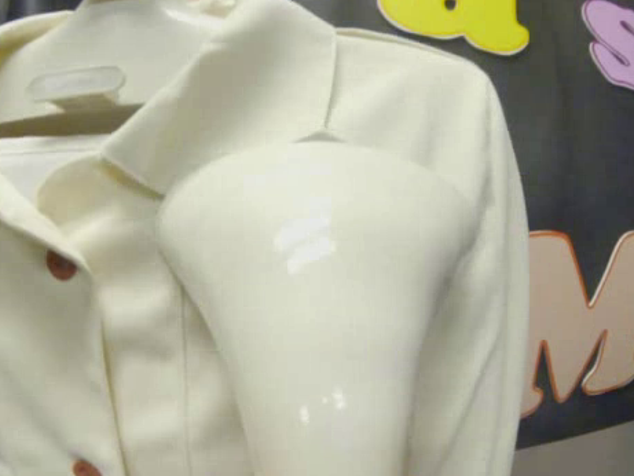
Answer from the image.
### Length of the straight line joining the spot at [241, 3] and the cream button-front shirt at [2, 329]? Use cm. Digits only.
19.3

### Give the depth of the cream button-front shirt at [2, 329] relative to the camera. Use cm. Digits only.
15.1

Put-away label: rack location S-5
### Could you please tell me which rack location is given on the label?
S-5

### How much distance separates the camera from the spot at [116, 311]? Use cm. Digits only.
15.6

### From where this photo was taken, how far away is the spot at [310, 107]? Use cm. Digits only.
17.8

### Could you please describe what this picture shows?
A glossy white object, wide at the top and narrower below, is in front of a cream garment with brown buttons, with colourful letters on a dark background behind.

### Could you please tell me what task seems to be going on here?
Unclear, perhaps something involving the garment

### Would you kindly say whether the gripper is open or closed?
Can't tell, no jaws clearly visible

